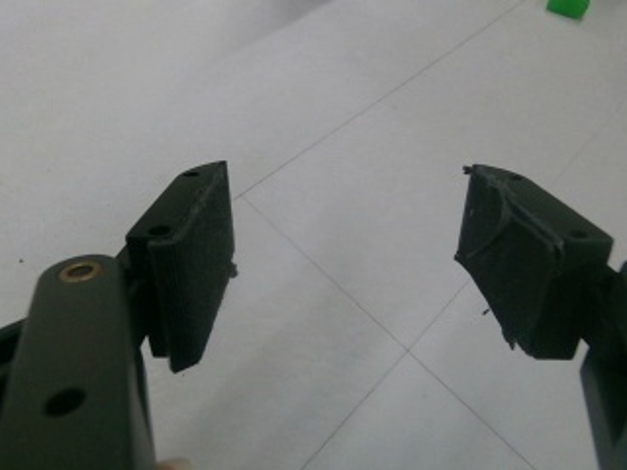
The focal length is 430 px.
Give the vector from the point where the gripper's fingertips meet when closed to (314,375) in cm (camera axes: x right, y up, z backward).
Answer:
(-0.6, -5.3, -3.9)

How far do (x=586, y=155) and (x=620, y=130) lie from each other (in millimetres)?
33

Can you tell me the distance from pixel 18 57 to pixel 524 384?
276mm

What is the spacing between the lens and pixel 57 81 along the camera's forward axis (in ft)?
0.691

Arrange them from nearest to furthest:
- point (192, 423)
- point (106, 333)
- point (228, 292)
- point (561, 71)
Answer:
1. point (106, 333)
2. point (192, 423)
3. point (228, 292)
4. point (561, 71)

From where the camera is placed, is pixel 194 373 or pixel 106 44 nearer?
pixel 194 373

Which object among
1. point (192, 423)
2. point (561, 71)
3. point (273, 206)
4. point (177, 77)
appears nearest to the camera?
point (192, 423)

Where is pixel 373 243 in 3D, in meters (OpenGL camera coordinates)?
(0.025, -0.004, -0.176)

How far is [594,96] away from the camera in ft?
0.778

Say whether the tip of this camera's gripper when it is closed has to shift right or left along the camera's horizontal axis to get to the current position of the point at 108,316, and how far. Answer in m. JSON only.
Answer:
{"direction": "left", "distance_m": 0.038}

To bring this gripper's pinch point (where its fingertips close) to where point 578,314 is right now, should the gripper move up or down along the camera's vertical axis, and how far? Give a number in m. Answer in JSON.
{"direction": "down", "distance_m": 0.020}

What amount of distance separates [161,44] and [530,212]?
0.217m

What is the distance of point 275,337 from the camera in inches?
6.01

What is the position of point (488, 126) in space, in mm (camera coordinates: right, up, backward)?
(91, 56, -218)

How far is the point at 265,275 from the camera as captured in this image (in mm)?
165

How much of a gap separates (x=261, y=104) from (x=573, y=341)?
17.4 centimetres

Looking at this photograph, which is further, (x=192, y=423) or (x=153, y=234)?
(x=192, y=423)

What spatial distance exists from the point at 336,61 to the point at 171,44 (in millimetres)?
90

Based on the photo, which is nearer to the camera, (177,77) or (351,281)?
(351,281)

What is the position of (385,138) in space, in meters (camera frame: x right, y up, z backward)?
(0.035, 0.047, -0.208)

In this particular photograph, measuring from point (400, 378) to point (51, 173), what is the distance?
165 mm

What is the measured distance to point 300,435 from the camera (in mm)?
136

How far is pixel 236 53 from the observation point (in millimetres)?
232

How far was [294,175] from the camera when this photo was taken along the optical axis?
192mm

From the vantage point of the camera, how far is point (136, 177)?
0.184 metres

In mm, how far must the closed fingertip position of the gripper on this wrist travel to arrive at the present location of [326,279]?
62

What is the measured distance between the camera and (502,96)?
0.231 m
